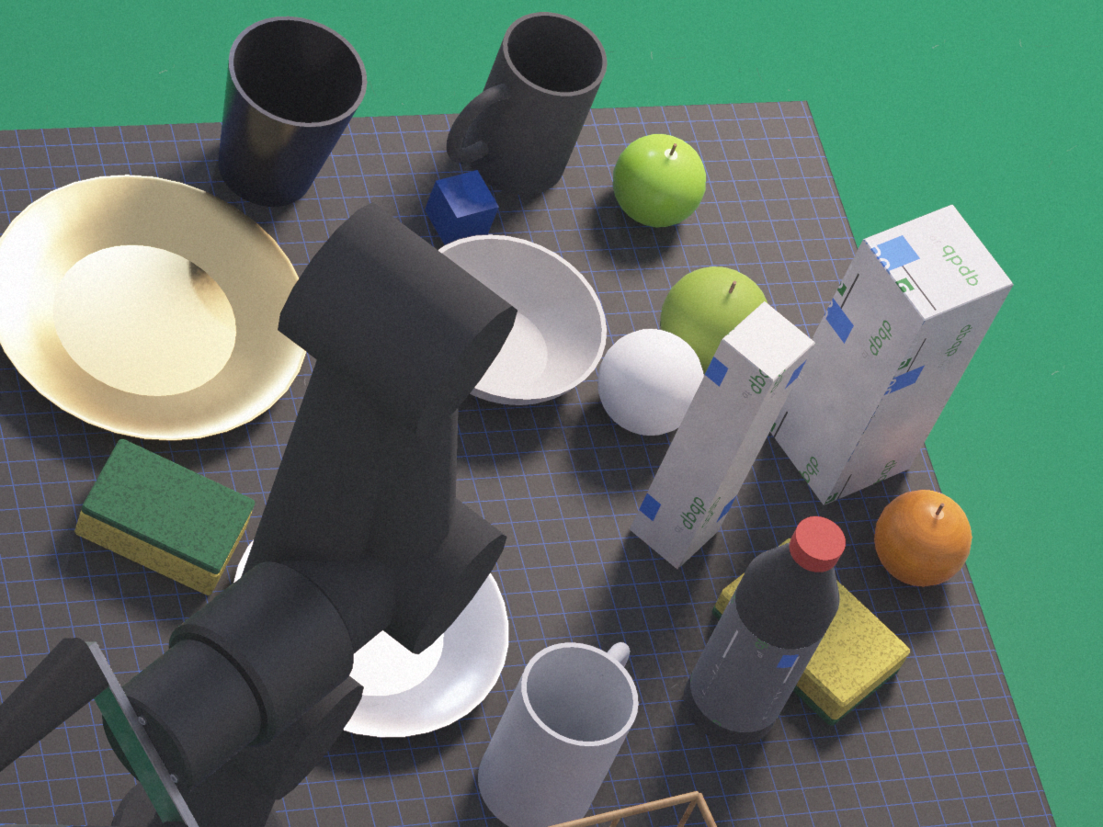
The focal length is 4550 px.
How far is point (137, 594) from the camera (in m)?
2.71
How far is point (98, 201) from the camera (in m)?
2.85
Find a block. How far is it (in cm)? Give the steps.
Location: (461, 207)
Edge pixels: (429, 215), (494, 199)
Size in the image = sqrt((494 - 429)**2 + (215 - 199)**2) = 67 px
Actual size ~ 4.4 cm
Depth = focal length * actual size / size in the image = 4550 * 4.4 / 67 = 298.8 cm
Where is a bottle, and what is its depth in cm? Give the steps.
Location: (767, 636)
Edge pixels: (727, 605), (814, 652)
Size in the image = sqrt((814 - 727)**2 + (652 - 605)**2) = 99 px
Actual size ~ 5.8 cm
Depth = focal length * actual size / size in the image = 4550 * 5.8 / 99 = 266.6 cm
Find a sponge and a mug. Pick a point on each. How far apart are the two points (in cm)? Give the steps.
Sponge: at (164, 516), depth ~ 270.6 cm
Mug: at (559, 735), depth ~ 259.9 cm
Gap in the image plane ~ 26.4 cm
Depth gap = 270.6 - 259.9 = 10.7 cm
Distance = sqrt(gap in the image plane**2 + depth gap**2) = sqrt(26.4**2 + 10.7**2) = 28.5 cm
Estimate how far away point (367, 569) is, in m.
2.29
